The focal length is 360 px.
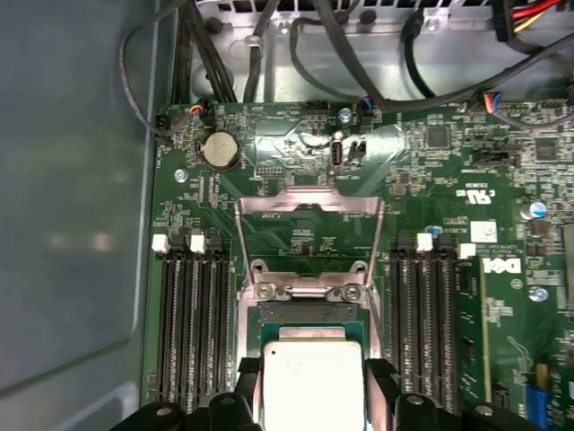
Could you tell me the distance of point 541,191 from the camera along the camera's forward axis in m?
0.19

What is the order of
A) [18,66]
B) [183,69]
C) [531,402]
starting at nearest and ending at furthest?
[18,66] < [531,402] < [183,69]

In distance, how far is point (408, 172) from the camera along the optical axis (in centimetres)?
19.8

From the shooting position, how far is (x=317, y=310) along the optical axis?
0.527 ft

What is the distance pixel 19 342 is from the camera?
115 millimetres

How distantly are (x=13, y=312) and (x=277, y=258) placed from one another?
11.8cm

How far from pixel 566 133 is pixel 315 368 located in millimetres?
187

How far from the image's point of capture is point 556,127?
19.5cm

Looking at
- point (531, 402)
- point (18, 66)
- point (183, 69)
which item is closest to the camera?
point (18, 66)

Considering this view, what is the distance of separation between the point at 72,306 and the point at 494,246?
20.5cm

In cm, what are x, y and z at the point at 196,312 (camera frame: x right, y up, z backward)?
(-4.8, -5.0, -19.3)

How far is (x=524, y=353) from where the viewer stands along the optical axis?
18.2cm

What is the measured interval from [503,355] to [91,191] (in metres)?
0.22

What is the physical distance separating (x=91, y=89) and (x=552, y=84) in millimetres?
253

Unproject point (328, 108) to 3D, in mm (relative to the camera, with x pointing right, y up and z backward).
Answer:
(24, 64, -202)

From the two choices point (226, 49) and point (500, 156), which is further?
point (226, 49)

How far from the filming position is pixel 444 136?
0.652ft

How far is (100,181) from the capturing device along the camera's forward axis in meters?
0.16

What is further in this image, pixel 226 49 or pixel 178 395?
pixel 226 49

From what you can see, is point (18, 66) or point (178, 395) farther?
point (178, 395)

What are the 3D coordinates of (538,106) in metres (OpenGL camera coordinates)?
(0.142, 0.064, -0.197)

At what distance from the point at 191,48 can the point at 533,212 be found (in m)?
0.22

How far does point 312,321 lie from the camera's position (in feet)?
0.52
